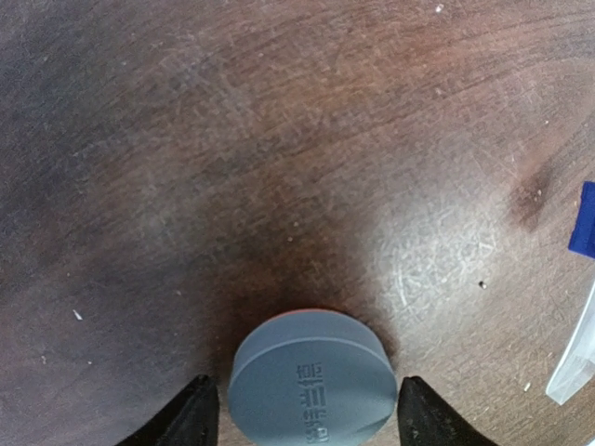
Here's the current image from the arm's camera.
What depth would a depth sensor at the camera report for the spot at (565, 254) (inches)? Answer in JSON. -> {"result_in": 3.8}
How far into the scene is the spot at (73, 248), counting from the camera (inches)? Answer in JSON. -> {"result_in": 3.4}
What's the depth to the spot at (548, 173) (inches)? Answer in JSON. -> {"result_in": 3.5}
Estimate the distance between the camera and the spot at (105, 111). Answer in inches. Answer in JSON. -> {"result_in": 3.0}
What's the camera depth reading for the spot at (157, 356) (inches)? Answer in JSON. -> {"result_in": 3.8}
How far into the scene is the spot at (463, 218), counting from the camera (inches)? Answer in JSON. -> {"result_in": 3.6}
